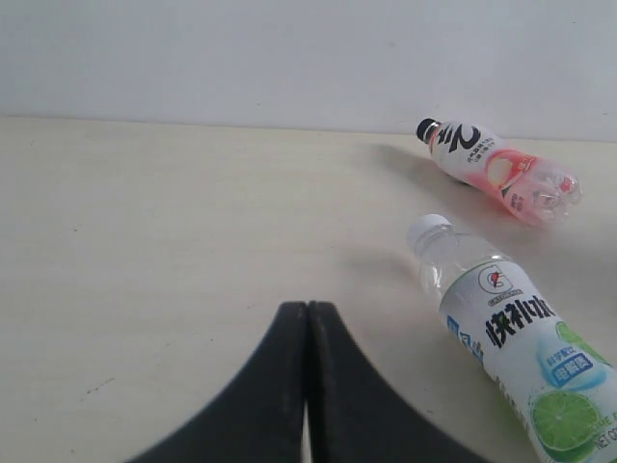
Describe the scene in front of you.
Two plastic bottles lie on their sides on a pale wood-toned surface, both toward the right. One has a label with green areas, and the other looks pink with a black cap. A dark pointed shape, likely part of your gripper, sticks up from the bottom edge, and a plain pale wall is behind.

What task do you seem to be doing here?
Probably picking up bottles

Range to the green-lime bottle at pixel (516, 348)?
267 mm

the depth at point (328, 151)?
621 mm

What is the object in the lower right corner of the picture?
It is a plastic bottle with a white cap and a white and green label, lying on its side.

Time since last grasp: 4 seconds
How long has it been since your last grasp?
It has been 4 seconds since my last grasp.

